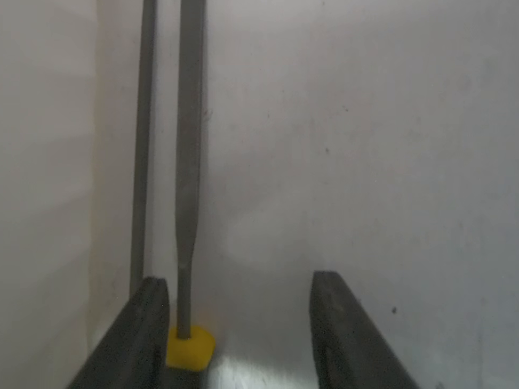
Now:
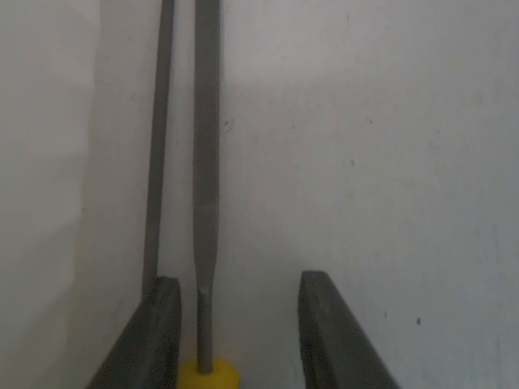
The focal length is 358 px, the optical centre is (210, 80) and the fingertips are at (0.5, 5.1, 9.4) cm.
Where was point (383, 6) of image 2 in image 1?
out of view
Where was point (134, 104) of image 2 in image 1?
[124, 95]
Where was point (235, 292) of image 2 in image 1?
[214, 269]
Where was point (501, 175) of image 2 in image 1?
[487, 166]
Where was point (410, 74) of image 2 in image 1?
[389, 59]
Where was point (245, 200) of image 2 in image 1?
[222, 185]
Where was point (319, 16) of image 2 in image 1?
[294, 3]
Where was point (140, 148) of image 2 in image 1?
[130, 136]
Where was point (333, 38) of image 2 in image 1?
[308, 25]
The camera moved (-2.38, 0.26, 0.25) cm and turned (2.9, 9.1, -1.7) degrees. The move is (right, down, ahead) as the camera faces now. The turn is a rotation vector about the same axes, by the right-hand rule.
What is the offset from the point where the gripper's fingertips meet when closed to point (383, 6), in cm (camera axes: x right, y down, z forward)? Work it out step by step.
In image 1: out of view, so can't triangulate
Estimated depth ≈ 10.5 cm
Right of the camera = (x − centre x) × depth / focal length = (383 − 210) × 10.5 / 358 = 5.1 cm
Down from the camera = (y − centre y) × depth / focal length = (6 − 80) × 10.5 / 358 = -2.2 cm
Offset = (right, down, depth) − fingertips = (5.1, -2.2, 10.5) − (0.5, 5.1, 9.4) = (4.6, -7.3, 1.1) cm
Between the fingers? no
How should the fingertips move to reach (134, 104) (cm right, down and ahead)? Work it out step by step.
In image 1: (124, 95)
Lens distortion: small
Corrected for the turn = (124, 95) rotated by (-2.9, -9.1, 1.7) degrees = (60, 111)
Disparity in x = 60 − 134 = -74 px
Pixels from centre = 60 − 210 = -150 px
Depth = (focal length × move right − pixels from centre × move ahead) / disparity = (358 × (-2.38) − (-150) × 0.25) / (-74) = (-852.04 − (-37.5)) / (-74) = -814.54 / (-74) = 11.0 cm
Right of the camera = (x − centre x) × depth / focal length = (134 − 210) × 11.0 / 358 = -2.3 cm
Down from the camera = (y − centre y) × depth / focal length = (104 − 80) × 11.0 / 358 = 0.7 cm
Offset = (right, down, depth) − fingertips = (-2.3, 0.7, 11.0) − (0.5, 5.1, 9.4) = (-2.8, -4.4, 1.6) cm
Between the fingers? no
